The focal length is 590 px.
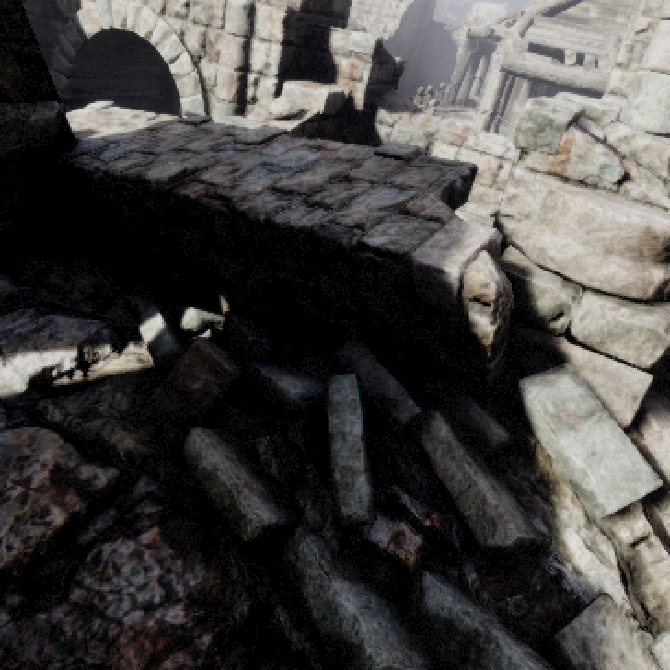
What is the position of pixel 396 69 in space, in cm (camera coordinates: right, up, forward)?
(105, 453, 938)

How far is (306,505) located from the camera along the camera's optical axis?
9.70ft

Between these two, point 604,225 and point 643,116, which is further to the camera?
point 643,116

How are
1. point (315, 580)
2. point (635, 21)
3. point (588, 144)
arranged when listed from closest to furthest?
point (315, 580) → point (588, 144) → point (635, 21)

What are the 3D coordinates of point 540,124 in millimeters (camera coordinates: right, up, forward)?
(1237, 1279, 3373)

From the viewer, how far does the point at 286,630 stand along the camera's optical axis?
2634 millimetres

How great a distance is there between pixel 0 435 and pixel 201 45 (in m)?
7.62

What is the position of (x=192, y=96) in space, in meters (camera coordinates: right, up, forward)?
(-2.35, 3.95, 9.22)

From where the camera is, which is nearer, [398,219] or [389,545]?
[389,545]

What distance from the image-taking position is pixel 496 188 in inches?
344

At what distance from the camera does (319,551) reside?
269 centimetres

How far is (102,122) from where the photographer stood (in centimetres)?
571

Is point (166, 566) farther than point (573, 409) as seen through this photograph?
No

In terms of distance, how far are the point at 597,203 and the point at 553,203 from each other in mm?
268

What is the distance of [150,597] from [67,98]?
1042cm

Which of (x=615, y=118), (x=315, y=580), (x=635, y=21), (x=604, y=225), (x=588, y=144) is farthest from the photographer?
(x=635, y=21)

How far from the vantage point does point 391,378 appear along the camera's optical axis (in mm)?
3228

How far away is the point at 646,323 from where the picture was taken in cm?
310

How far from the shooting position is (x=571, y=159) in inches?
133

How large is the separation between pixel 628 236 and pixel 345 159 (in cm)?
197

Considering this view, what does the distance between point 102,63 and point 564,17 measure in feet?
37.7

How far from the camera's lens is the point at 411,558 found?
2.74 metres

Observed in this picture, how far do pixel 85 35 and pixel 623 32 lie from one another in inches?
500
